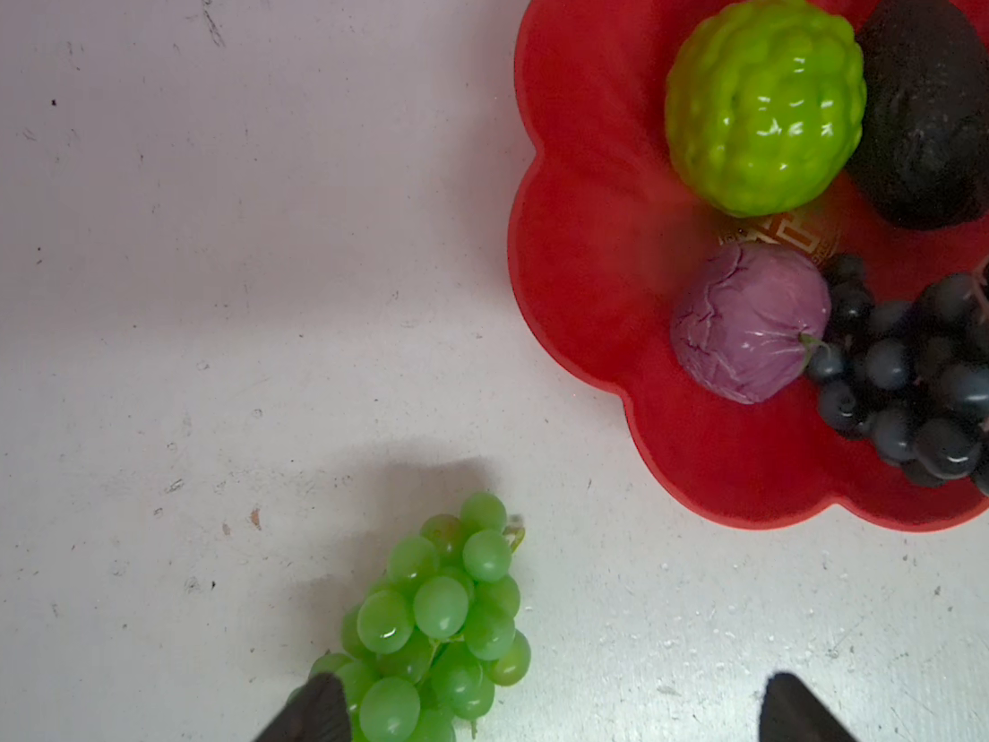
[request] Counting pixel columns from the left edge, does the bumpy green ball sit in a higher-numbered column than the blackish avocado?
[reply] no
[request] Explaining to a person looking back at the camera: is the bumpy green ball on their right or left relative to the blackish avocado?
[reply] right
